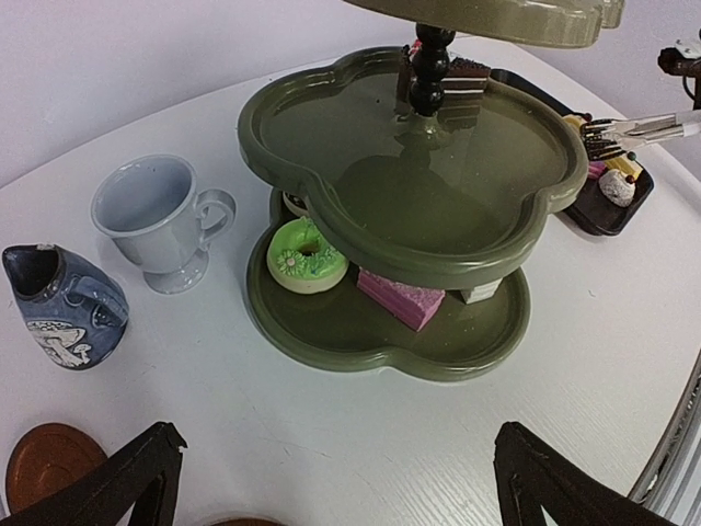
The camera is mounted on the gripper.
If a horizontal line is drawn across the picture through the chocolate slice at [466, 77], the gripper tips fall below it.
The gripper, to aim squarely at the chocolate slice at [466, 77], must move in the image up.
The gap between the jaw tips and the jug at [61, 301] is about 234 mm.
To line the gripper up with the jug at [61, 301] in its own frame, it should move 199 mm left and 33 mm down.
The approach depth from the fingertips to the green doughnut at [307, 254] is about 226 mm.
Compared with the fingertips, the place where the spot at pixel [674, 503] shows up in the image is lower.
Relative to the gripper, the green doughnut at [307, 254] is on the left.
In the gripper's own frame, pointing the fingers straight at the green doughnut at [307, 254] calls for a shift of 28 mm left and 46 mm down.
